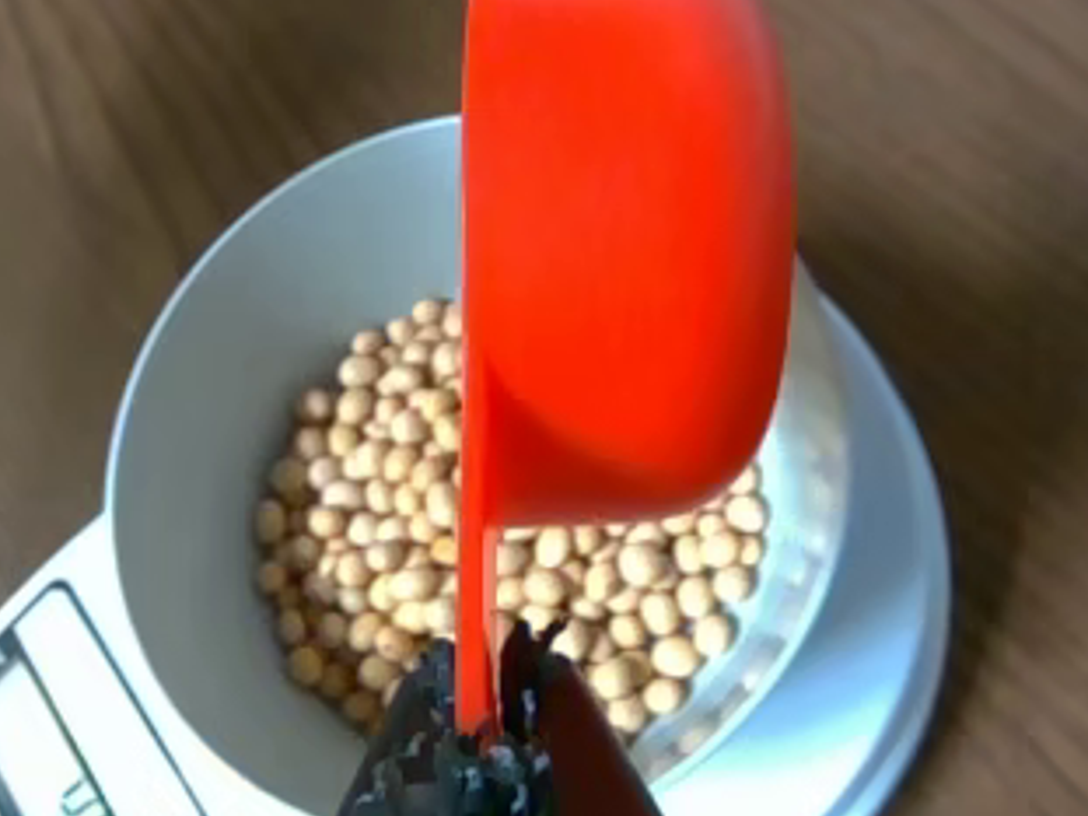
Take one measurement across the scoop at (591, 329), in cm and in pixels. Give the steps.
Actual span ≈ 2.8 cm
Endpoints: (467, 328), (785, 332)
Apparent span = √((785 - 467)² + (332 - 328)²) = 318 px
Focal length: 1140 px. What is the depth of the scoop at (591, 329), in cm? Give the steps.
Distance = focal length · actual span / apparent span = 1140 · 2.8 / 318 = 10.0 cm
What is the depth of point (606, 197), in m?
0.09
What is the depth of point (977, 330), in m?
0.25
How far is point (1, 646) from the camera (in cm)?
25.9
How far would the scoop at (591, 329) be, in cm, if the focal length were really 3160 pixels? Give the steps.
Distance = focal length · actual span / apparent span = 3160 · 2.8 / 318 = 27.8 cm
